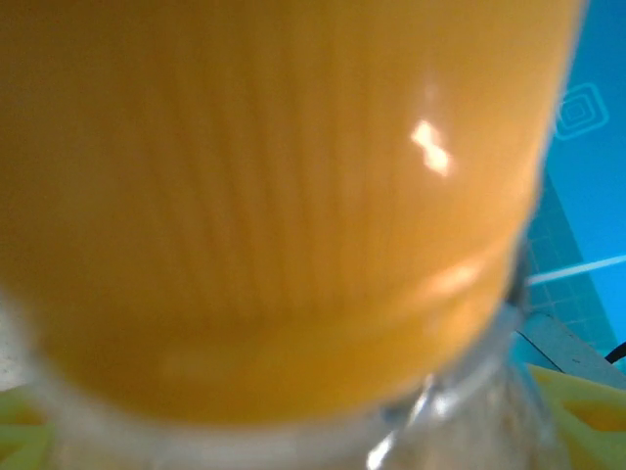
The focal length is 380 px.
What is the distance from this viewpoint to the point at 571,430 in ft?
0.196

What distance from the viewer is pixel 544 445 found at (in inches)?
2.62

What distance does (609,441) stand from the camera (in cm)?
5.8

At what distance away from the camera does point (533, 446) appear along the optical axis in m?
0.070

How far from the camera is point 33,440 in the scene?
5.8 centimetres
